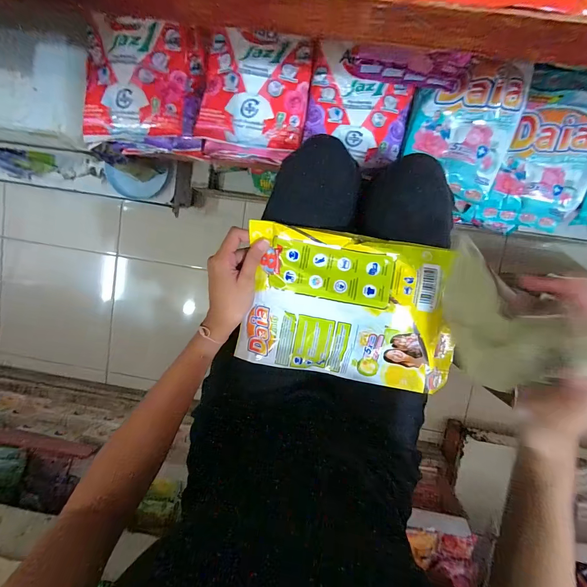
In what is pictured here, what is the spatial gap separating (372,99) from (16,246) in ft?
4.80

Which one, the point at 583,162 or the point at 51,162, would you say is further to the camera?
the point at 51,162

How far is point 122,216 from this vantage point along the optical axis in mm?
1062

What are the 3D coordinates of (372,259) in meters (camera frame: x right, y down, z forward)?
(0.090, -0.039, 0.352)

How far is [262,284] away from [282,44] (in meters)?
0.36

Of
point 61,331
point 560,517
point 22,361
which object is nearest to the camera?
point 560,517

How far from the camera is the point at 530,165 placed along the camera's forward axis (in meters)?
0.50

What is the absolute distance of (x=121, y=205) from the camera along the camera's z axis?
1.04m

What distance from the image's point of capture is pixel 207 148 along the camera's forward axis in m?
0.49

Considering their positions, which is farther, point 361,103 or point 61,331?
point 61,331

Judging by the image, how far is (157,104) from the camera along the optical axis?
0.45 m

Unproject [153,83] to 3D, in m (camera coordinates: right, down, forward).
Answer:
(-0.203, -0.306, 0.452)

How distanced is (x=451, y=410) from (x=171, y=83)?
1.11m

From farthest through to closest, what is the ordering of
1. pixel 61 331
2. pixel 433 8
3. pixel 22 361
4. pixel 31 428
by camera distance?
pixel 61 331
pixel 22 361
pixel 31 428
pixel 433 8

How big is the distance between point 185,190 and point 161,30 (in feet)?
1.81

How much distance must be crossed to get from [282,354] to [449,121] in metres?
0.42

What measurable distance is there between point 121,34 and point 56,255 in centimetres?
133.7

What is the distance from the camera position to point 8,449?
2.453ft

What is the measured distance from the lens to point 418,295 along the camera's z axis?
34.4 cm

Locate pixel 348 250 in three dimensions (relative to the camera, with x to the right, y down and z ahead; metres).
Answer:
(0.062, -0.049, 0.353)

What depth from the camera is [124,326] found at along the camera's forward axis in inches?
43.79

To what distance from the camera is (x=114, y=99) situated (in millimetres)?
455

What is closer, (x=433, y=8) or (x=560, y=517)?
(x=433, y=8)
